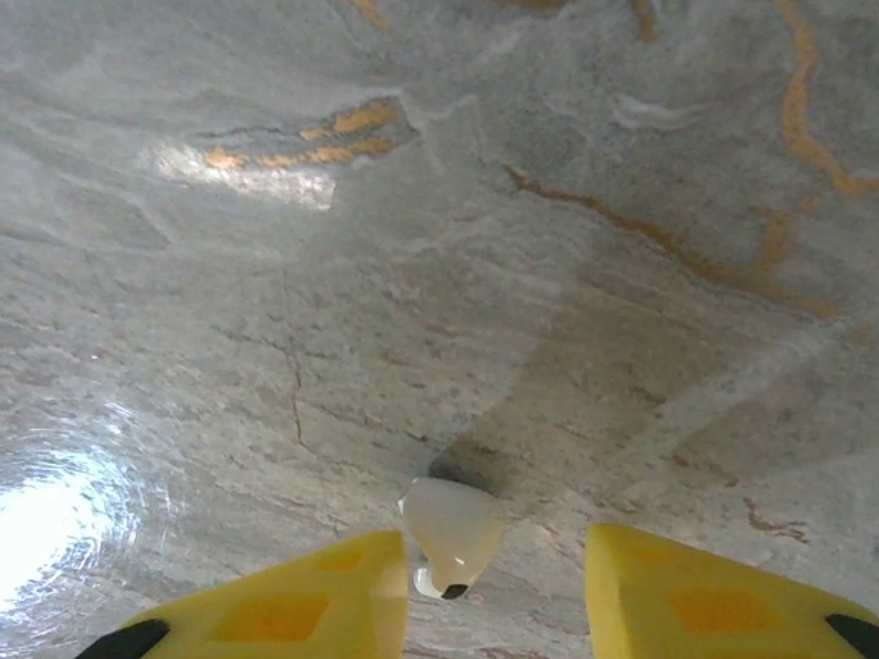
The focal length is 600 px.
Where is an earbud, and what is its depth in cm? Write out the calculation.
Pixel: (455, 523)
Edges: (418, 542), (502, 525)
Size in pixels = sqrt((502 - 418)**2 + (542 - 525)**2) = 86 px
Actual size ~ 1.4 cm
Distance = focal length * actual size / size in pixels = 600 * 1.4 / 86 = 9.8 cm
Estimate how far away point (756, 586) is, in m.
0.070
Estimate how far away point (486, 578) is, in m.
0.113
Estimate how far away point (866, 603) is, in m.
0.108
